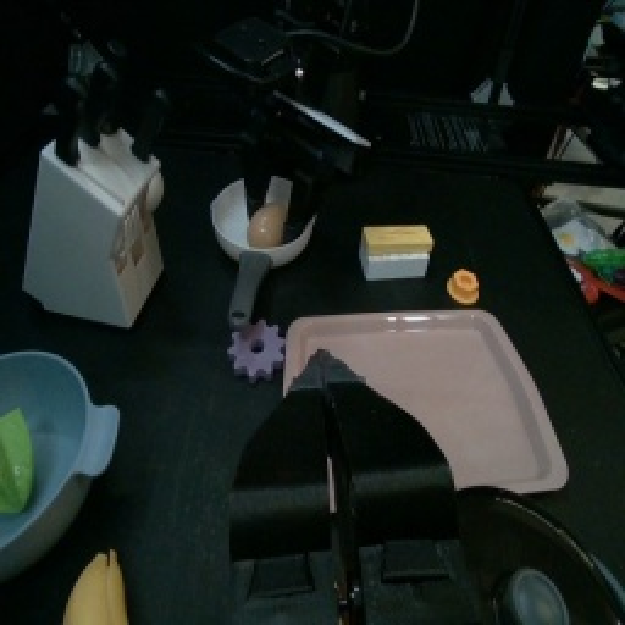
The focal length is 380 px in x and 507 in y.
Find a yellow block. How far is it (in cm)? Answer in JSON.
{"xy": [399, 247], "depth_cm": 40.1}
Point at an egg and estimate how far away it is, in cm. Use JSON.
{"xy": [267, 225], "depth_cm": 38.6}
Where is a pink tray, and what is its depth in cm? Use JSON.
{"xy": [428, 391], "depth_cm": 33.3}
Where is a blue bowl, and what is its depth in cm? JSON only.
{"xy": [45, 428], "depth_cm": 28.5}
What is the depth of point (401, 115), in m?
0.667
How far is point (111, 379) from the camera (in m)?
0.327
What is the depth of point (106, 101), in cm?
27.8
